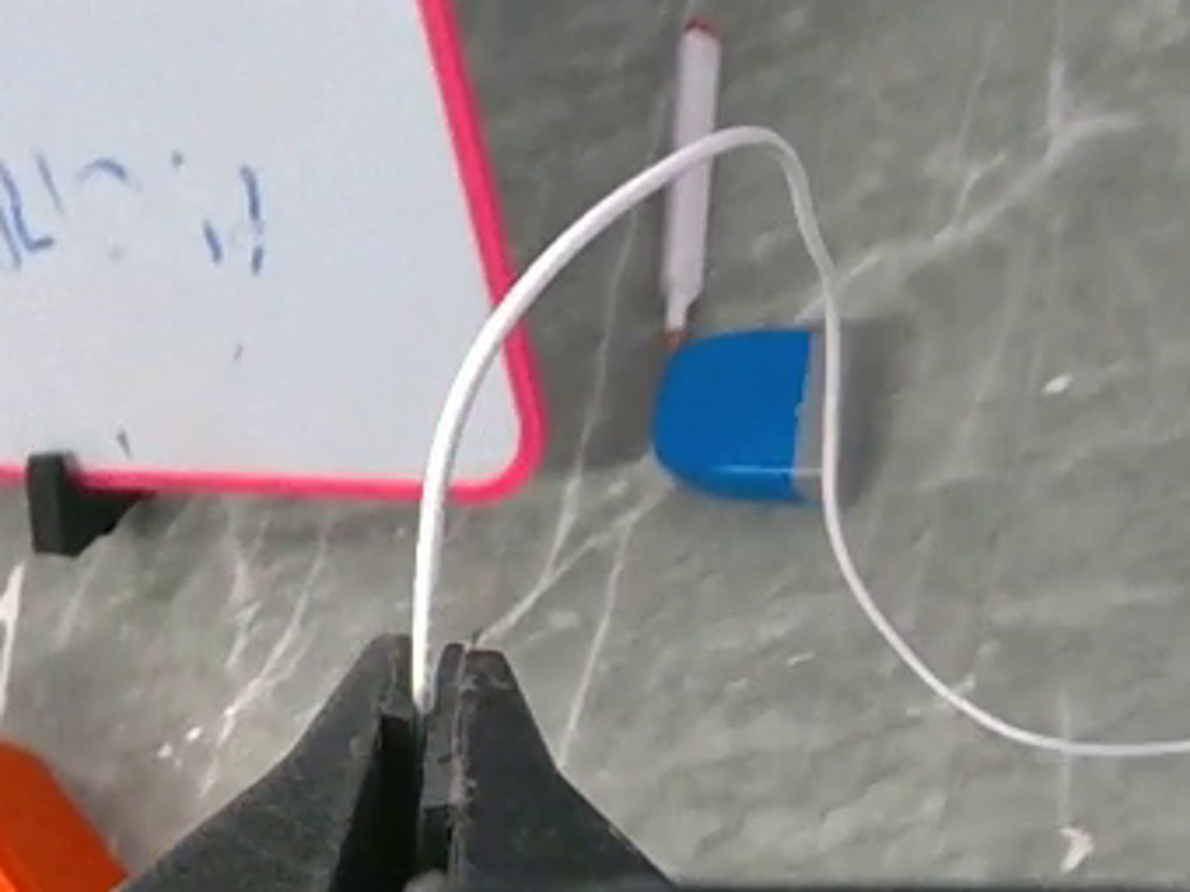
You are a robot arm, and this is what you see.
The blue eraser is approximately 43 mm in width.
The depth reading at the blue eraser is 391 mm.
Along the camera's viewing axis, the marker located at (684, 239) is 437 mm out.
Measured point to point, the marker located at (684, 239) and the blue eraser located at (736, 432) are 73 mm apart.
